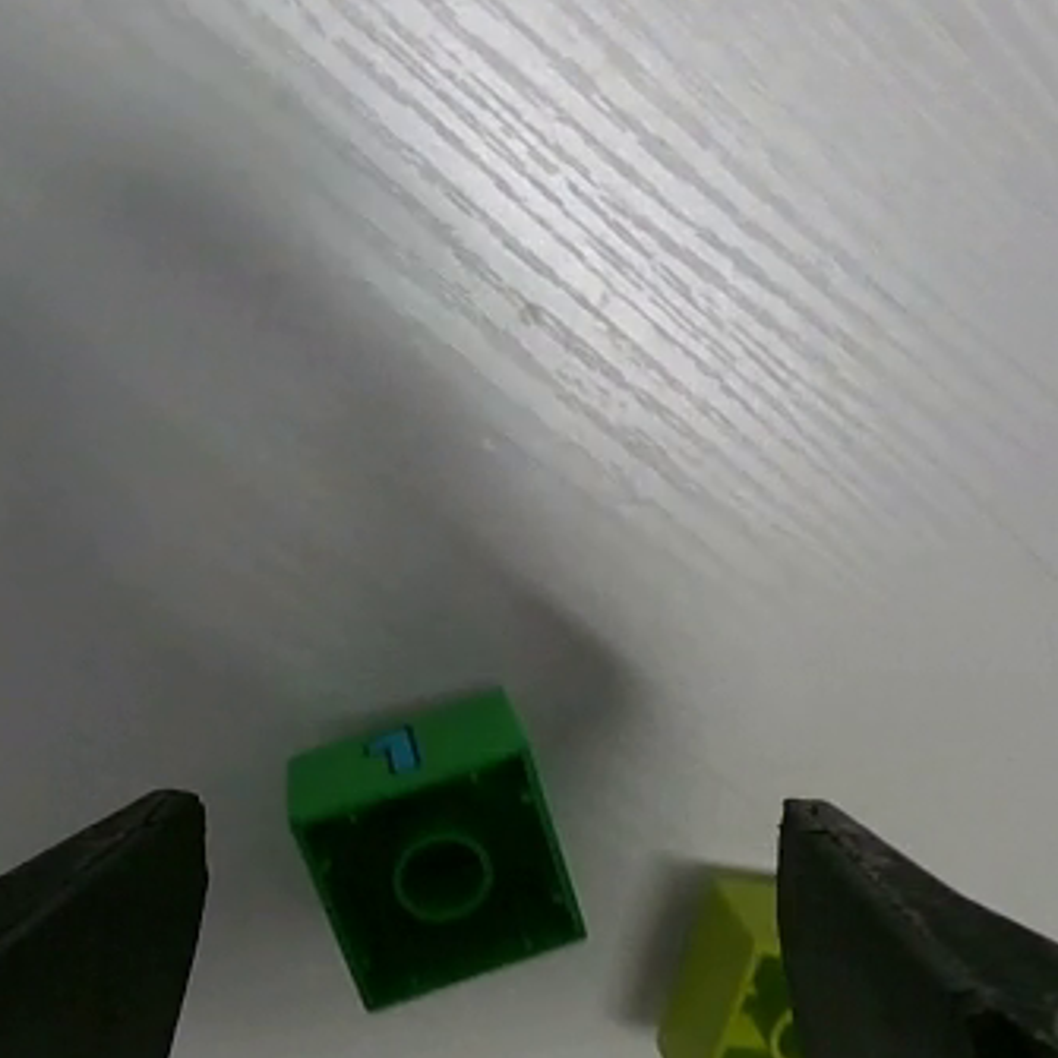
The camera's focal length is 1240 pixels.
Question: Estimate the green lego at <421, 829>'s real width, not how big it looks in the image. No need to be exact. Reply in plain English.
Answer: That'd be about 3 centimeters.

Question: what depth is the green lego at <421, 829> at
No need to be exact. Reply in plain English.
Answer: About 16 centimeters.

